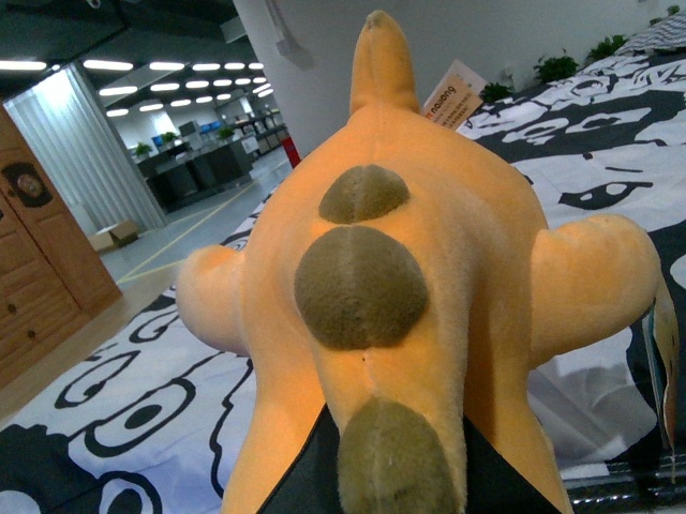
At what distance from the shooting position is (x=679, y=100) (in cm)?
66.6

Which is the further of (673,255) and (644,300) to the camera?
(673,255)

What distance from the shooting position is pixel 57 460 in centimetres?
38.0

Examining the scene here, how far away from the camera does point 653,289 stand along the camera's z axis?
0.131 metres

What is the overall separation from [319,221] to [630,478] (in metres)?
0.240

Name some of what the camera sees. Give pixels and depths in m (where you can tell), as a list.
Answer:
- orange-yellow plush animal (397, 277): 0.069 m
- black-and-white bedspread (128, 396): 0.425 m
- wooden cabinet (39, 269)

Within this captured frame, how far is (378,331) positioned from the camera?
0.067 metres

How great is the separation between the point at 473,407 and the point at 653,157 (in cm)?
54.4

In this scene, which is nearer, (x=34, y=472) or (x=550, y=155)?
(x=34, y=472)

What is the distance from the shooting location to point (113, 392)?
0.444 meters

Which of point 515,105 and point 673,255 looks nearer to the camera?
point 673,255

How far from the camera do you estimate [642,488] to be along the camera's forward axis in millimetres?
217

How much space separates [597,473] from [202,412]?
0.292 m

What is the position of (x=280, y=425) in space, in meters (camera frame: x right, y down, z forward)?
(-0.016, 0.042, 0.110)

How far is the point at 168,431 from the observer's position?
35.3cm

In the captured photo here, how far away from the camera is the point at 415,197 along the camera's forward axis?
86 mm

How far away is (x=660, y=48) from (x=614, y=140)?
0.704 meters

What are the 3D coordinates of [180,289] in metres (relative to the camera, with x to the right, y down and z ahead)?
(-0.062, 0.011, 0.164)
